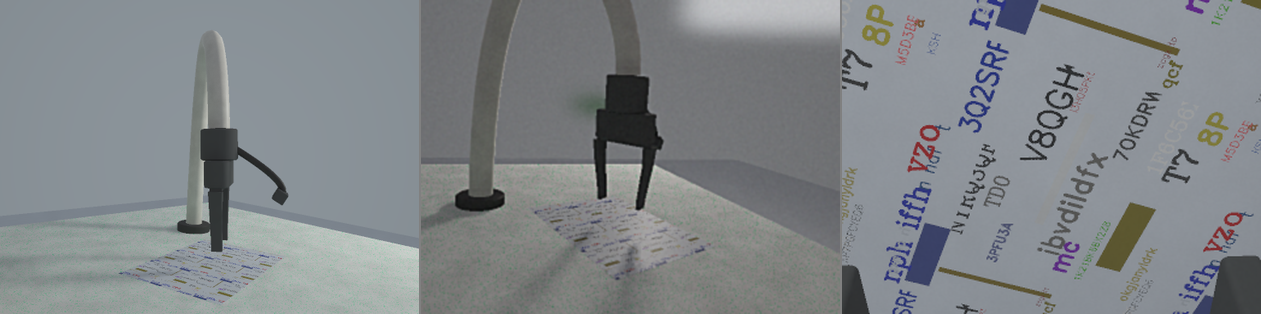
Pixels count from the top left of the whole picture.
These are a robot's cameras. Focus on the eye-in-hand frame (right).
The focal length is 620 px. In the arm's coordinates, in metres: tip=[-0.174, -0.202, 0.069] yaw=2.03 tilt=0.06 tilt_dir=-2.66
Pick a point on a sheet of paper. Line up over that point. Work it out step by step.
Sheet of paper: pixel (1014, 85)
Where the gripper would land: (1037, 180)
Offset right in the image ~ -0.005 m
Offset up in the image ~ 0.030 m
Image right, in the arm's axes = (cos(yaw), sin(yaw)) = (cos(2.03), sin(2.03)) = (-0.443, 0.896)
Image up, in the arm's axes = (-sin(yaw), cos(yaw)) = (-0.896, -0.443)
Move = offset right * image right + offset up * image up = -0.005 * (-0.443, 0.896) + 0.030 * (-0.896, -0.443) = (-0.025, -0.018) m
Target = tip + move = (-0.174, -0.202) + (-0.025, -0.018) = (-0.199, -0.220) m
Length of the move = sqrt((-0.025)**2 + (-0.018)**2) = 0.031 m
Lined up to begin with (within 0.02 m)? 0.031 >= 0.02, so no
